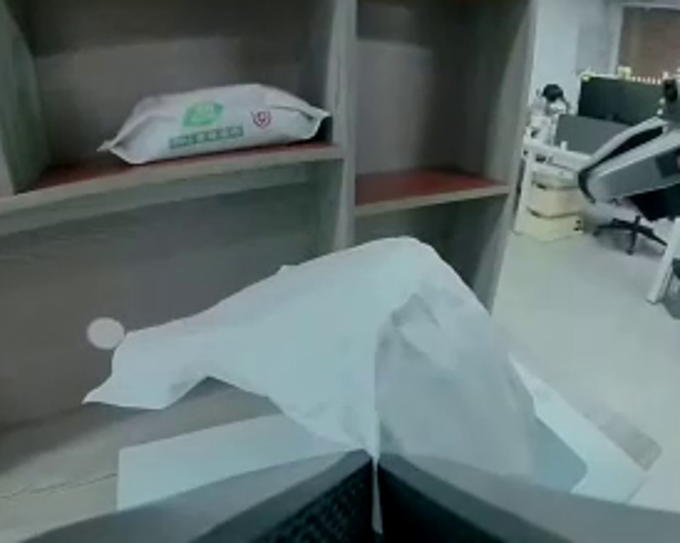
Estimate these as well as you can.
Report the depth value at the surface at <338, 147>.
36.1cm
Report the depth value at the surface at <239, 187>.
45.7cm
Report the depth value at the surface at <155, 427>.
47.4cm
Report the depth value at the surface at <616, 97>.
195.2cm
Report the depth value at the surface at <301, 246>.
54.0cm
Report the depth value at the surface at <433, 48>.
48.3cm
